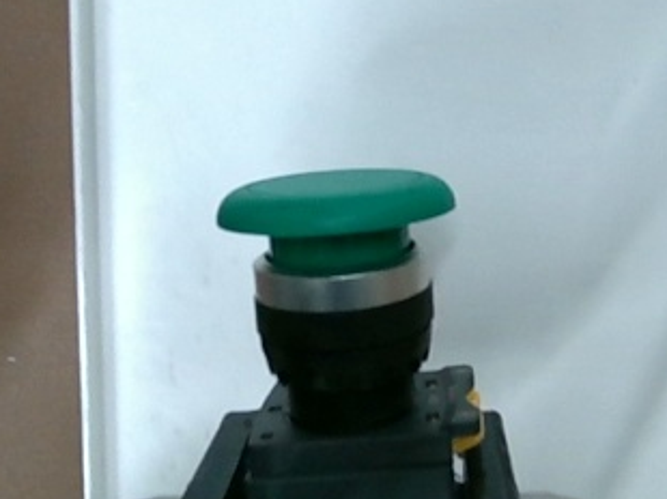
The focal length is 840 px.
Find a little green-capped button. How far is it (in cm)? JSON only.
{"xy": [332, 222], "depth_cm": 13.1}
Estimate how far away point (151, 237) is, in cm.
18.8
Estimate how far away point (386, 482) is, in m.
0.130
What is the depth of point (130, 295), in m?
0.192
